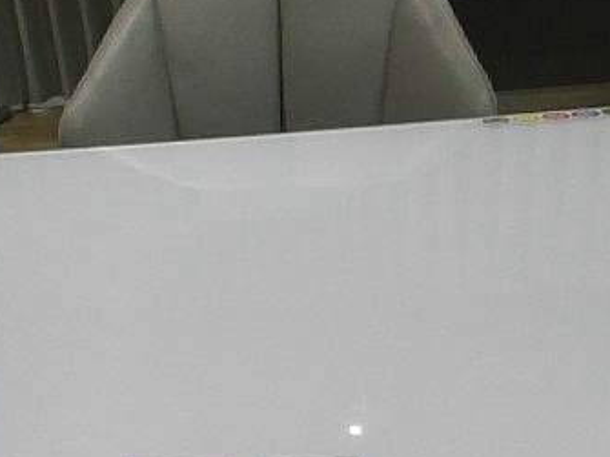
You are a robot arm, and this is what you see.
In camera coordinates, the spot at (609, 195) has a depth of 709 millimetres.
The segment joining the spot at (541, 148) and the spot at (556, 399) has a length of 408 millimetres.
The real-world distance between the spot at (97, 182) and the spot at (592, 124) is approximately 464 millimetres.
